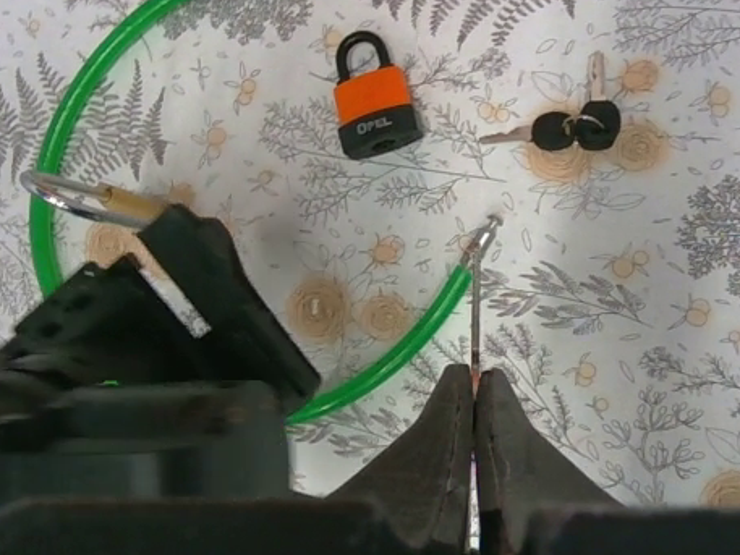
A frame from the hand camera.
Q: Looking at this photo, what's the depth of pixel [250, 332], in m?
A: 0.303 meters
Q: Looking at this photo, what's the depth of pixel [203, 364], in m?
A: 0.298 meters
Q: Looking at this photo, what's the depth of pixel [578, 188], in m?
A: 0.380 meters
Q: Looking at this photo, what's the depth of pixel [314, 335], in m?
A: 0.427 meters
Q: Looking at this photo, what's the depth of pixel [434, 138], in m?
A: 0.409 meters
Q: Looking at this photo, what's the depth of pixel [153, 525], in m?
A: 0.036 meters
